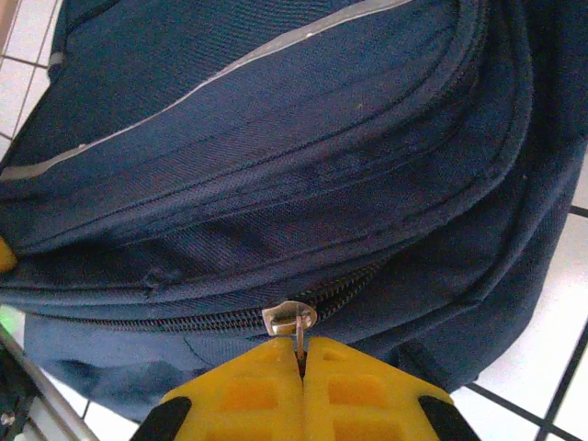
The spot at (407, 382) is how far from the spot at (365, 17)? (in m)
approximately 0.099 metres

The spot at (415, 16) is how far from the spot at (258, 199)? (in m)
approximately 0.068 metres

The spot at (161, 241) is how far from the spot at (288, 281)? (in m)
approximately 0.046 metres

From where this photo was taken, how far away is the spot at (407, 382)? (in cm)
approximately 6.7 centimetres

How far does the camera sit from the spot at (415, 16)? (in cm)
approximately 10.2 centimetres

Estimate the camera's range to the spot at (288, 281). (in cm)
approximately 9.7 centimetres

